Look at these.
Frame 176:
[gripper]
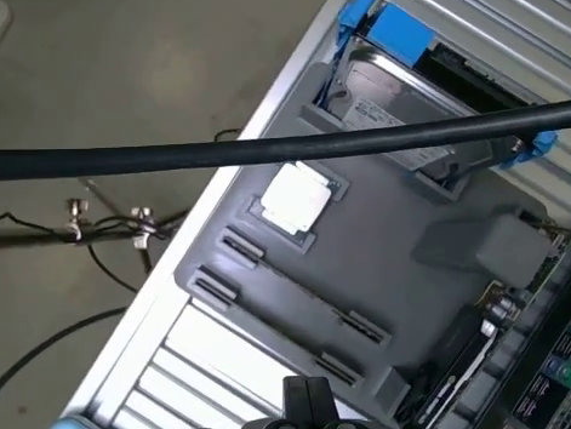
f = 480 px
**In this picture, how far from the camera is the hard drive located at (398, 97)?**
about 0.8 feet

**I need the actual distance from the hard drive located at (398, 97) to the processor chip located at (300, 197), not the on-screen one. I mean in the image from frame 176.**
about 0.4 feet

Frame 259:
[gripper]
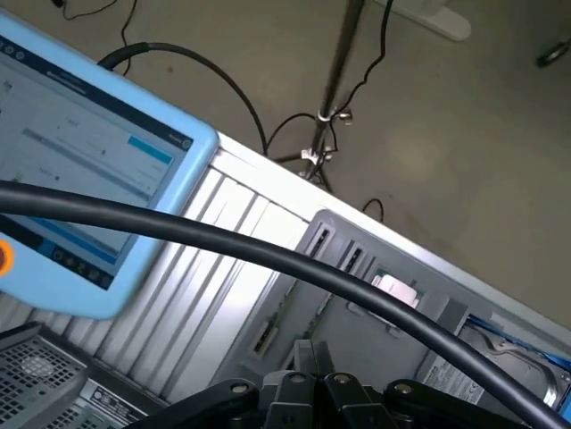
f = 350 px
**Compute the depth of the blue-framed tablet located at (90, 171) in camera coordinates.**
about 1.1 feet

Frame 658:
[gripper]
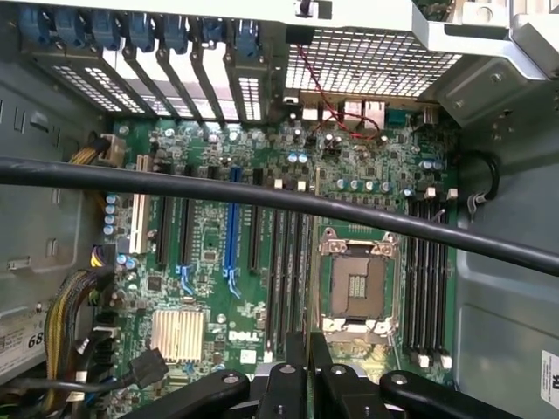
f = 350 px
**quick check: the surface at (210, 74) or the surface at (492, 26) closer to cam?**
the surface at (492, 26)

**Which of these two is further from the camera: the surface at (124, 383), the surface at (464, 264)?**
the surface at (464, 264)

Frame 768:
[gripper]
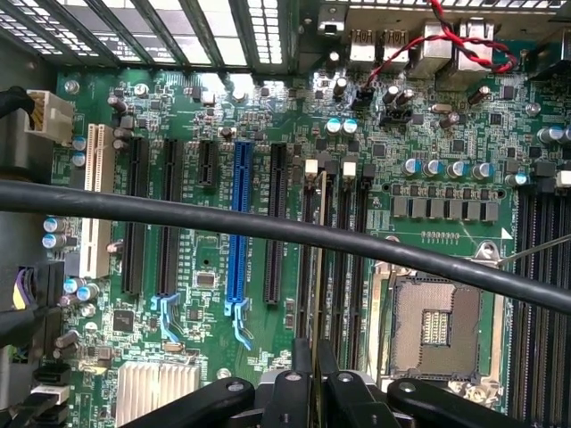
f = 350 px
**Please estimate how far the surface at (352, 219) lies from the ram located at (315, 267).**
about 0.1 feet

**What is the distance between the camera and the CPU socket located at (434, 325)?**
about 0.7 feet

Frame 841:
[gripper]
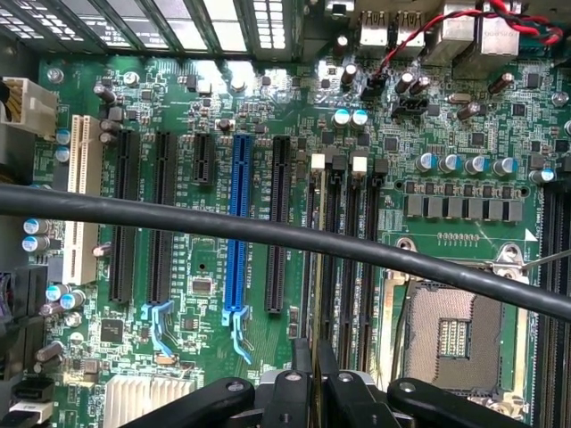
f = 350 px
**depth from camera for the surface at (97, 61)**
about 0.6 feet

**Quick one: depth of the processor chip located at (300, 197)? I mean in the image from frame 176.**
about 1.2 feet

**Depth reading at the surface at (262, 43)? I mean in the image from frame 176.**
about 4.1 feet

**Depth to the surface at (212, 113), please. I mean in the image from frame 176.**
about 4.1 feet

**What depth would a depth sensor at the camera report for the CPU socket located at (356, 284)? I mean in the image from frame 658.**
about 1.0 feet

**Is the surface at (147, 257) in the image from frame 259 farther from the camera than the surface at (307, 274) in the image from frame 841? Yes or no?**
yes

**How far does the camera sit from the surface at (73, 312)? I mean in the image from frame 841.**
about 0.6 feet

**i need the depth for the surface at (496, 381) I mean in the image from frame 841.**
about 0.6 feet

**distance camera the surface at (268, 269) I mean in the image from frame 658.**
about 1.0 feet

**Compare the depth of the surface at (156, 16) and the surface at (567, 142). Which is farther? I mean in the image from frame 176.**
the surface at (156, 16)

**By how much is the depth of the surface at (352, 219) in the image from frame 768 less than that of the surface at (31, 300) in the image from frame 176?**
3.3 feet

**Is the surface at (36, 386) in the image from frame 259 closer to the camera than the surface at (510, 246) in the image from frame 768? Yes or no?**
no

